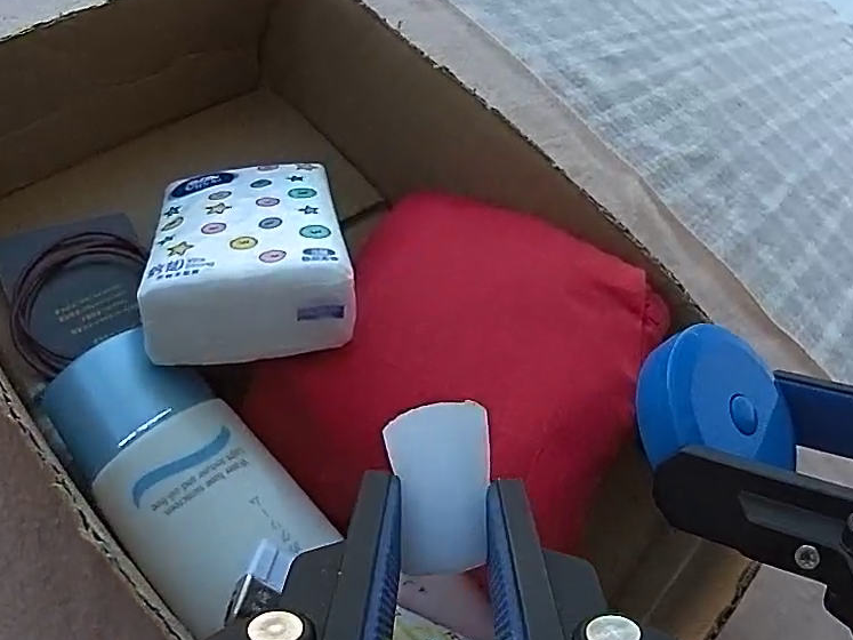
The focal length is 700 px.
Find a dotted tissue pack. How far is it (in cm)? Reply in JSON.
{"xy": [249, 261], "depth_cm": 16.7}
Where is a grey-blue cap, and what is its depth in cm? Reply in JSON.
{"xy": [123, 400], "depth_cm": 16.4}
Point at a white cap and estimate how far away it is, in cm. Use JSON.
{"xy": [435, 478], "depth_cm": 12.0}
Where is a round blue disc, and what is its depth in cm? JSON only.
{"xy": [713, 409], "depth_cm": 15.1}
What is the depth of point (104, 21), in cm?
20.5
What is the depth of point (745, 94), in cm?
47.6
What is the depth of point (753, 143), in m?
0.43
